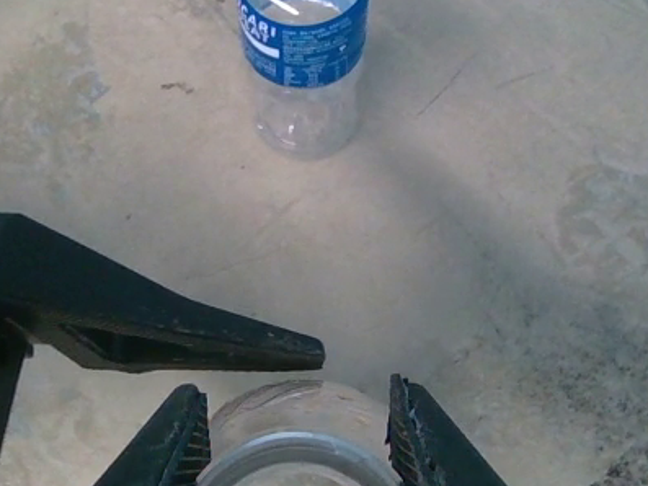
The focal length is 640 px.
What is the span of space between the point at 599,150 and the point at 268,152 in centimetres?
19.9

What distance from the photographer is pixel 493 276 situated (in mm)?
356

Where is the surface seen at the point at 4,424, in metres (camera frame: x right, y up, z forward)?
(-0.078, -0.044, 0.154)

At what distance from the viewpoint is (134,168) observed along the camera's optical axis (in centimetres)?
38.4

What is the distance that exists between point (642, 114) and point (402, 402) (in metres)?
0.375

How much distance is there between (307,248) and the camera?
0.363 m

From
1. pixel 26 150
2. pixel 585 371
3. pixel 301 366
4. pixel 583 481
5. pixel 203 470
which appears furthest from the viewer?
pixel 26 150

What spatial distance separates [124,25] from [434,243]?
26.0 cm

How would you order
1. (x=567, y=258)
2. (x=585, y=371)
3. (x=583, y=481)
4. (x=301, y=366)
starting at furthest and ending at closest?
(x=567, y=258), (x=585, y=371), (x=583, y=481), (x=301, y=366)

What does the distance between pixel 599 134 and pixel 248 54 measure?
8.68 inches

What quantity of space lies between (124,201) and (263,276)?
0.319 feet

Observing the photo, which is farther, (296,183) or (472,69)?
(472,69)

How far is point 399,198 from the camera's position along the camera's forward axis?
1.231ft

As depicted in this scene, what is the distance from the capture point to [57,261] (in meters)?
0.141

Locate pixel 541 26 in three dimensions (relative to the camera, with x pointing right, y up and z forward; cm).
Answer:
(14.5, 14.5, 42.5)

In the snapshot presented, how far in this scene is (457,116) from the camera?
1.303 ft

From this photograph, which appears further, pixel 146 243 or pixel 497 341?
pixel 146 243

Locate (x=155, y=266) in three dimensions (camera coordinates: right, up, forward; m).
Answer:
(-0.095, -0.013, 0.359)

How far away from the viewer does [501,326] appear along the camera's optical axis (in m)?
0.345

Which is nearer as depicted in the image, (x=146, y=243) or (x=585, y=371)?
(x=585, y=371)

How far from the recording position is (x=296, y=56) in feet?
0.968

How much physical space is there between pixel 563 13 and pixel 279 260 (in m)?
0.258

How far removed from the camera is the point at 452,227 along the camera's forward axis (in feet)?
1.206
